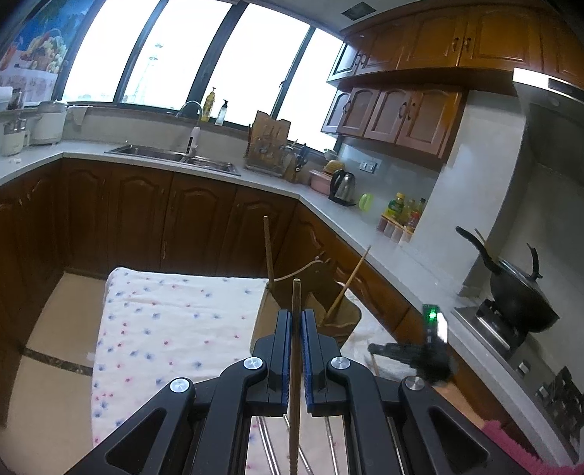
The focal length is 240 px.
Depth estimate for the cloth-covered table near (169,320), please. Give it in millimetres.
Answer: Looks like 372 millimeters.
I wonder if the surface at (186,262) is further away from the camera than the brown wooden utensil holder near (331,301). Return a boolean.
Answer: true
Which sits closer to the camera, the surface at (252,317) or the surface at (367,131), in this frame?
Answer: Looks like the surface at (252,317).
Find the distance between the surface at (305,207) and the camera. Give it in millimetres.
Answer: 1297 millimeters from the camera.
